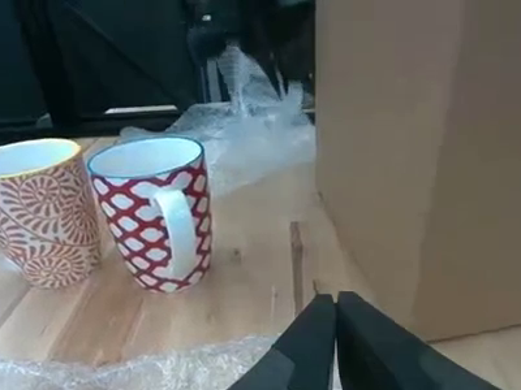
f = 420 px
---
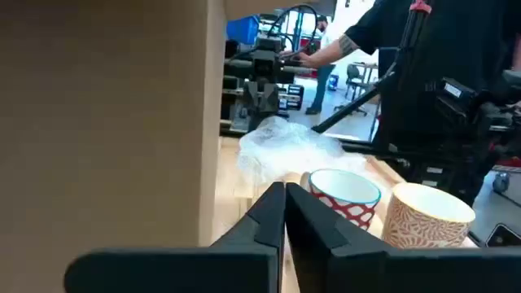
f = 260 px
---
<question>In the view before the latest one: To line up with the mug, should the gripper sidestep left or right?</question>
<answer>left</answer>
